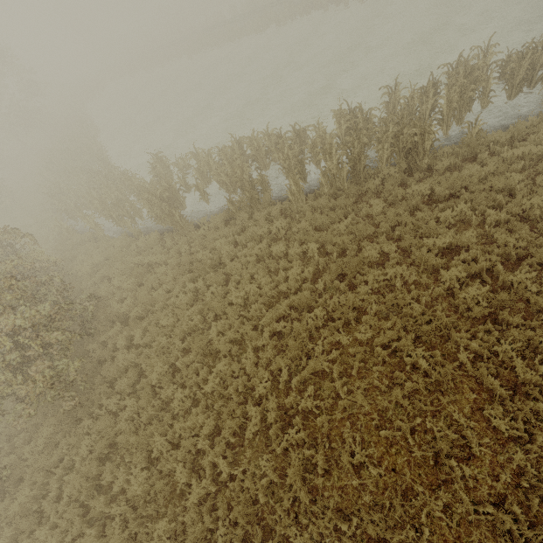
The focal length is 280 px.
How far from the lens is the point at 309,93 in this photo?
18.1 meters

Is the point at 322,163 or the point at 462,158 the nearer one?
the point at 462,158

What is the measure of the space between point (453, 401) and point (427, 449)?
1141 mm

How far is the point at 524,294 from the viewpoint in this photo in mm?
6448

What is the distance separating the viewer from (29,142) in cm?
3465

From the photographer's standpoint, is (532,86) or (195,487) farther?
(532,86)

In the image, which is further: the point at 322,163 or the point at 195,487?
the point at 322,163

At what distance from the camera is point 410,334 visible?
22.1ft

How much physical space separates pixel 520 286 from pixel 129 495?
1020 centimetres

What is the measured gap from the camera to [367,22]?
2152 cm

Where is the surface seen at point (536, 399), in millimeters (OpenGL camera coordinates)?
(5159, -2488, -5461)

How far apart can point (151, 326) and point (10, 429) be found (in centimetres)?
583

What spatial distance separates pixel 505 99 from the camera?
433 inches

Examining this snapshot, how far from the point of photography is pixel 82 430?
840 centimetres

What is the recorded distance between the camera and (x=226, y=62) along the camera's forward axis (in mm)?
29167

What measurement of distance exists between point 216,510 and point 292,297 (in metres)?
5.34

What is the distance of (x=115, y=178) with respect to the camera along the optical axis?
16.3 metres

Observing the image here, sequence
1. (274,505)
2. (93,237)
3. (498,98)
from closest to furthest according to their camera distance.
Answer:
1. (274,505)
2. (498,98)
3. (93,237)

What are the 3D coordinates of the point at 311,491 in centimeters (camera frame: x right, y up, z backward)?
(83, -456, -580)

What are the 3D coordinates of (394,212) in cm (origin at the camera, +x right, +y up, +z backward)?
(400, 193, -909)

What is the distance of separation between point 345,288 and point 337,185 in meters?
4.53

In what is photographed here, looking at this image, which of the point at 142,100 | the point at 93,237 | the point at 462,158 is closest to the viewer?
the point at 462,158

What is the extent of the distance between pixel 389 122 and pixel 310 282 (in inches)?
269
